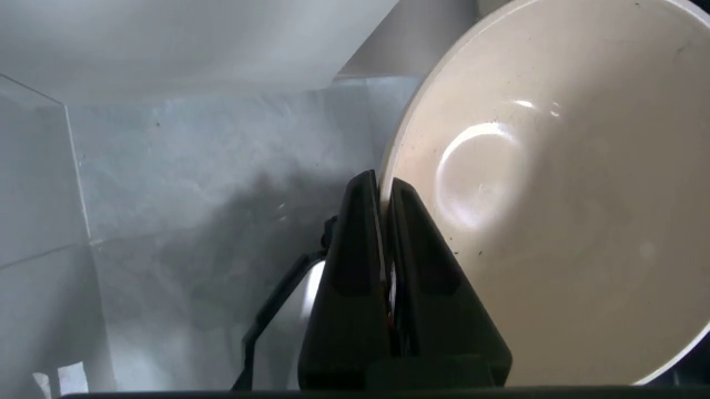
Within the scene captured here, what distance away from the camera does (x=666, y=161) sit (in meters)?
0.147

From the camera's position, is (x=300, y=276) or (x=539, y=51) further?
(x=300, y=276)

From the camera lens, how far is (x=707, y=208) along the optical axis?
14.1 centimetres

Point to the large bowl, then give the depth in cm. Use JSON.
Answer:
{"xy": [555, 190], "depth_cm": 16.6}

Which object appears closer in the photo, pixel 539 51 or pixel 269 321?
pixel 539 51

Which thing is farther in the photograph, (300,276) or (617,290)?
(300,276)

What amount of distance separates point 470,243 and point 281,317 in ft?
1.268

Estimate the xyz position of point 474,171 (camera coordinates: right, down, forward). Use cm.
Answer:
(5.4, -1.5, 16.1)

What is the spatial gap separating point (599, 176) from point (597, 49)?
57 millimetres

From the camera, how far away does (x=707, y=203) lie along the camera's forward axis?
0.461ft

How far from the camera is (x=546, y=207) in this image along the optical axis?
0.548 ft

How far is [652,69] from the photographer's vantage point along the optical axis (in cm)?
13.4

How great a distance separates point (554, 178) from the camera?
0.165 m

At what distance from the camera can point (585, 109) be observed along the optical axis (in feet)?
0.501

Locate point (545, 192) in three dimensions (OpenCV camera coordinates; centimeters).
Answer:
(8.8, -0.5, 16.6)

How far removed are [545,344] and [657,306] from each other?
4.6 cm

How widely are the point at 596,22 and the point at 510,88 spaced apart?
1.34 inches

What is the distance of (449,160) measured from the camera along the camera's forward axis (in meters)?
0.156
